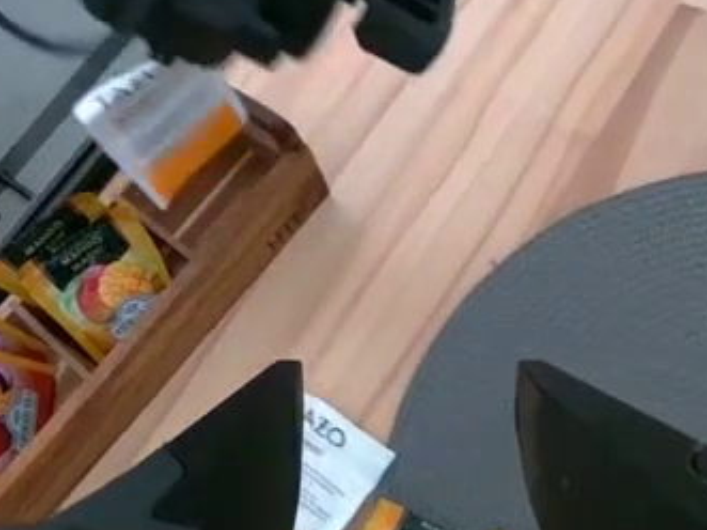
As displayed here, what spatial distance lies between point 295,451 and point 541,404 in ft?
0.112

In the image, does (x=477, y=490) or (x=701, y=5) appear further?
(x=701, y=5)

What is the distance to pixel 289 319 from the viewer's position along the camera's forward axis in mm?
372

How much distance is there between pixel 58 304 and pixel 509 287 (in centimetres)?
22.9

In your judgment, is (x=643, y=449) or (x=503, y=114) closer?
(x=643, y=449)

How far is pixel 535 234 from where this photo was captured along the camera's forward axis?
0.362m

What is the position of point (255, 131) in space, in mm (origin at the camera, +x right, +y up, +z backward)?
(-53, 72, -376)

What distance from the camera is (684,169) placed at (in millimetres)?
360

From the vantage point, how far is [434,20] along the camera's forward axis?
0.790 feet

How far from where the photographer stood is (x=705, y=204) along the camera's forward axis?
1.136 ft

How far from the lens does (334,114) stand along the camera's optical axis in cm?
42.1

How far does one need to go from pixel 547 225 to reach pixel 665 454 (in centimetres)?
30.2

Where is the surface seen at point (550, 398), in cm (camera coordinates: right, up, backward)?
(2.5, -1.7, -8.8)

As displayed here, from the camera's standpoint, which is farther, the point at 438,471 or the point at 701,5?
the point at 701,5

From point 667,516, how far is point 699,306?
0.971 ft

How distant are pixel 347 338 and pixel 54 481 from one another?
16.2cm

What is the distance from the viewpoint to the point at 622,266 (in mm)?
343

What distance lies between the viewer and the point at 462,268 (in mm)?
363

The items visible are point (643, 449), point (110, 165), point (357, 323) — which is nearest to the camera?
point (643, 449)

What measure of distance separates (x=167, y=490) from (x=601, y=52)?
0.398m

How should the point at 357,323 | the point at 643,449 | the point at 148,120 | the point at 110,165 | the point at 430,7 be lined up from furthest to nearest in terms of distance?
1. the point at 110,165
2. the point at 357,323
3. the point at 148,120
4. the point at 430,7
5. the point at 643,449

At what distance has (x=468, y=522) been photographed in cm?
31.0

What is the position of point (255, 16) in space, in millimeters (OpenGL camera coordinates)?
(-27, 68, -189)
